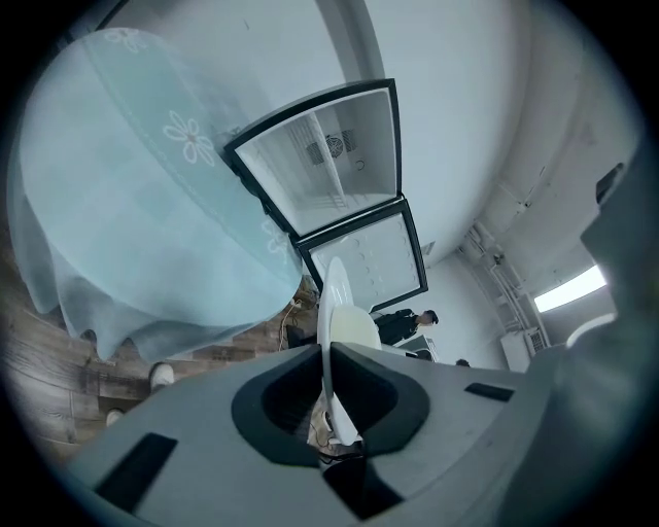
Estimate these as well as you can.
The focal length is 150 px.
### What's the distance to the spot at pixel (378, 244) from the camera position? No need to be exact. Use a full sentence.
The distance from the camera to the spot at pixel (378, 244) comes out to 57cm.

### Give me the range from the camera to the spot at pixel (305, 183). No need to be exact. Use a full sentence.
The camera is separated from the spot at pixel (305, 183) by 63cm.

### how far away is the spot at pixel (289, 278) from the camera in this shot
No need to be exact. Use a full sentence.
The camera sees the spot at pixel (289, 278) at a depth of 48cm.

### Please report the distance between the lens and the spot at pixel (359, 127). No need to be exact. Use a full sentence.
The range from the camera to the spot at pixel (359, 127) is 47cm.

